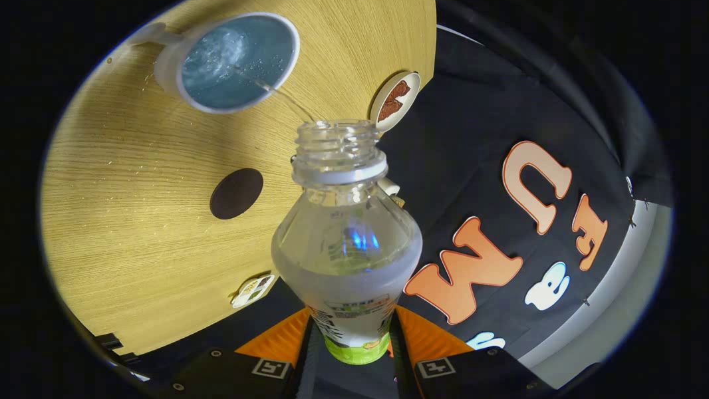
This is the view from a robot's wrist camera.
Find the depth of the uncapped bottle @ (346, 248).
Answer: roughly 71 millimetres
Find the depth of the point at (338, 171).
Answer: roughly 67 millimetres
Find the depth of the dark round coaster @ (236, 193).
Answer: roughly 325 millimetres
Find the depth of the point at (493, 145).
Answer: roughly 589 millimetres
